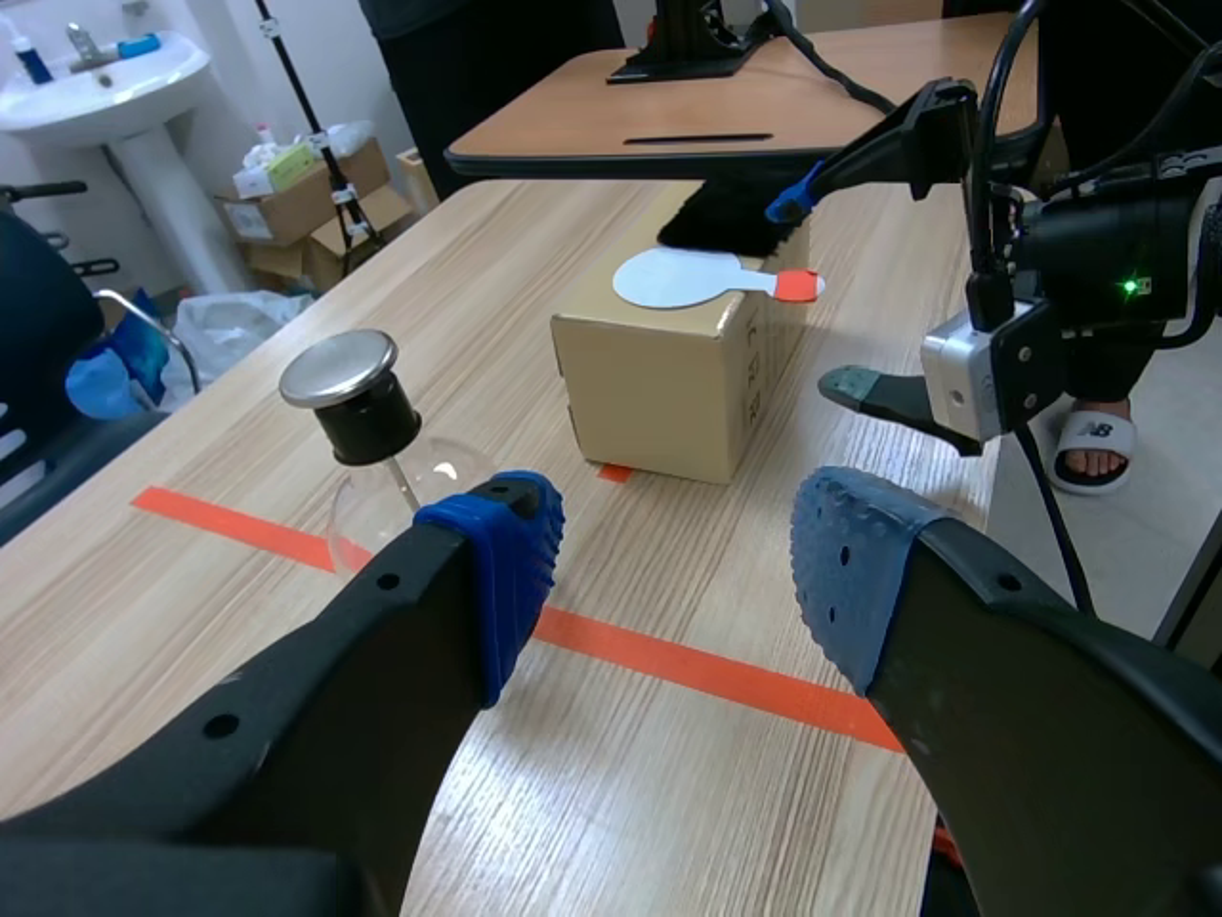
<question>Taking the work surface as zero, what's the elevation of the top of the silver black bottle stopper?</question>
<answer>It reaches 15.1 centimetres.</answer>
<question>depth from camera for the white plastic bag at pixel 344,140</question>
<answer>Roughly 206.4 centimetres from the viewpoint.</answer>
